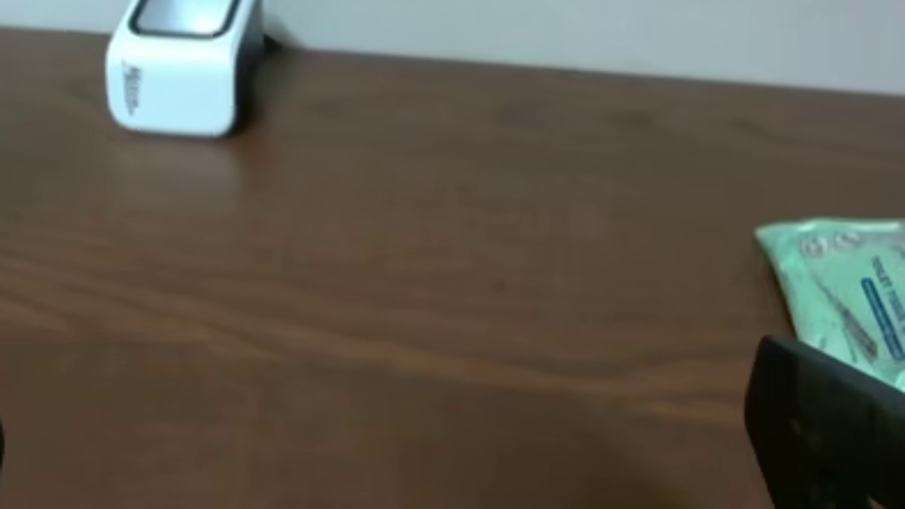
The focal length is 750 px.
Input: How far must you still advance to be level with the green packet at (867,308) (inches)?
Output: 7.7 in more.
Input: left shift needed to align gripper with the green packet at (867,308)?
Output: No.
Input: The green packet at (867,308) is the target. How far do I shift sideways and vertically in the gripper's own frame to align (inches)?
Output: Shift 8.9 in to the right and 5.0 in down.
